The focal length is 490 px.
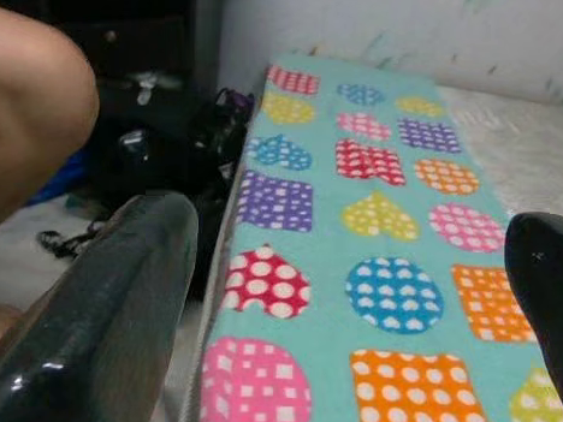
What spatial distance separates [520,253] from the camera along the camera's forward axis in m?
0.094

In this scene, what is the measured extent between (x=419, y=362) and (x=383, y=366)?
4.6cm

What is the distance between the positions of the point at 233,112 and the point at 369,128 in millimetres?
317

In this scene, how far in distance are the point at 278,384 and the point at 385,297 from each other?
203 mm

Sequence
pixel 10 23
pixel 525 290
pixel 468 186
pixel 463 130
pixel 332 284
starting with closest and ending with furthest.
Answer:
pixel 525 290, pixel 10 23, pixel 332 284, pixel 468 186, pixel 463 130

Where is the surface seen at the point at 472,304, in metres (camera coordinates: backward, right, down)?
(-0.656, 0.263, 0.129)

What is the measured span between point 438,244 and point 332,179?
0.223 m

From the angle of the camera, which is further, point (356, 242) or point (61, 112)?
point (356, 242)

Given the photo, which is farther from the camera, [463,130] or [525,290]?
[463,130]

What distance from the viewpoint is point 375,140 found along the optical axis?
1031 millimetres

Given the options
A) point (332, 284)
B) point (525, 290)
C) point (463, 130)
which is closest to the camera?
point (525, 290)

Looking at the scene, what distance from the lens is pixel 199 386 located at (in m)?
0.525

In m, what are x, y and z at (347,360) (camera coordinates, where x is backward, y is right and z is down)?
(-0.557, 0.075, 0.170)

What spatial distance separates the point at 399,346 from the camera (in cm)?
58.2

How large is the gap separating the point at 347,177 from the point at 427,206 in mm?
154

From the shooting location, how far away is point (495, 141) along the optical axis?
1.140 meters

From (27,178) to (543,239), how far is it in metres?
0.634

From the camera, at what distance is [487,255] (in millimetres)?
754

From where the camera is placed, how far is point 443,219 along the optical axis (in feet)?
2.696

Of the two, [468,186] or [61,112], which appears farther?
[468,186]

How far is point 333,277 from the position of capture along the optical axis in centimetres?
66.9

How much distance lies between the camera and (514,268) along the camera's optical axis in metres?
0.098

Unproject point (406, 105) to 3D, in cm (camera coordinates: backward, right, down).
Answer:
(-122.2, 32.0, -27.2)
